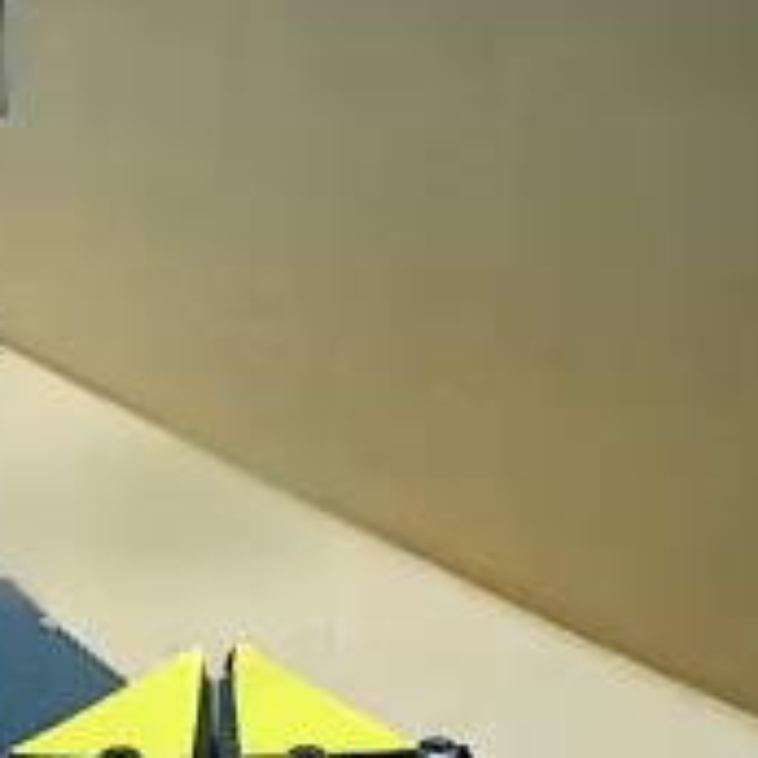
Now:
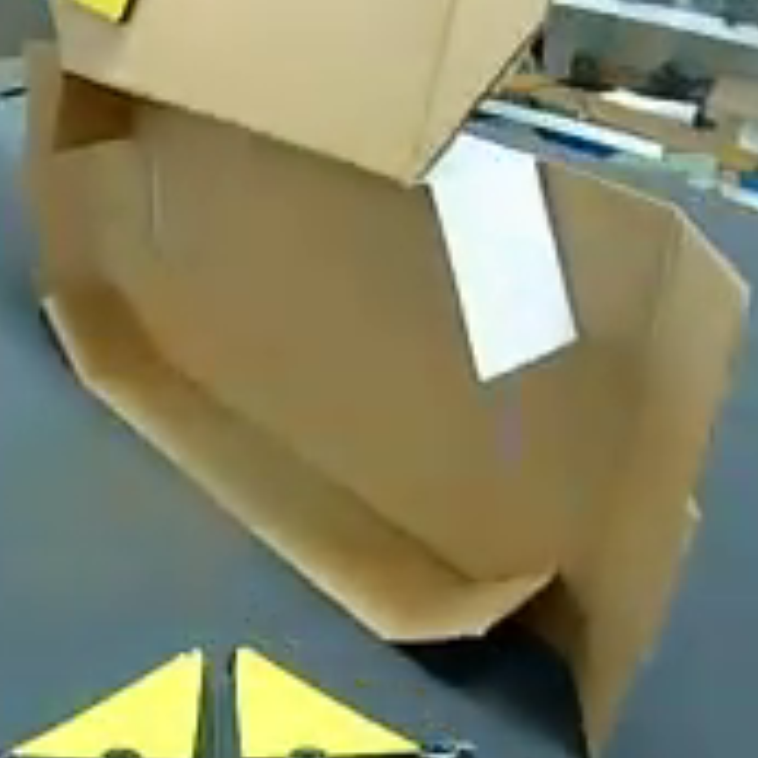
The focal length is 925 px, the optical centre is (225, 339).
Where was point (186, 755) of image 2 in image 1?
on the gripper
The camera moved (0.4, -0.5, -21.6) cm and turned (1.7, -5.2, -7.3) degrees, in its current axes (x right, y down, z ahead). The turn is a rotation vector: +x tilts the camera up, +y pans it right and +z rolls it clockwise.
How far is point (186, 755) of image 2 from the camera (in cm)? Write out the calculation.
In image 1: it moves with the camera, so can't triangulate
Depth by eye ≈ 9.0 cm
